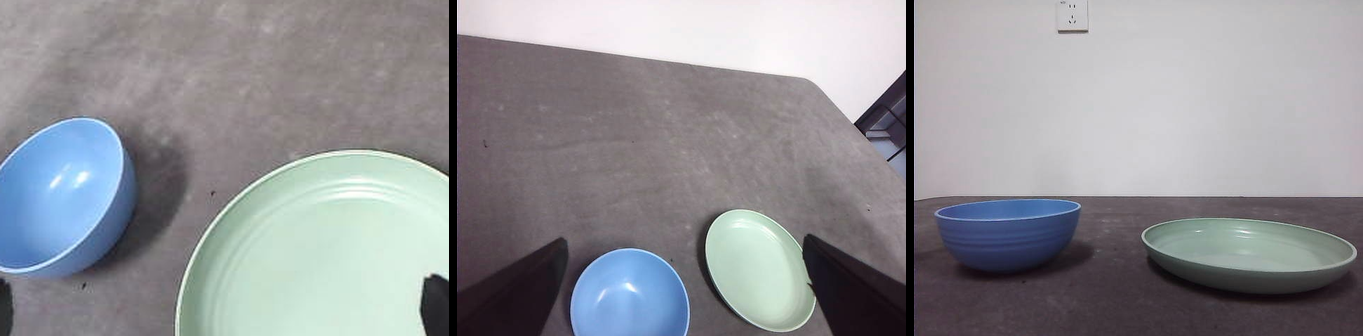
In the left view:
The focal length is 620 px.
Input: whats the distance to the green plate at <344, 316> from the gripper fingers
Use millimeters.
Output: 268 millimeters.
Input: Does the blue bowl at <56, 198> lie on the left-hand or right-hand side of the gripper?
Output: Left.
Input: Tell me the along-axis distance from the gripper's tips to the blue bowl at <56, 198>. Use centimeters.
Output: 37.9 centimeters.
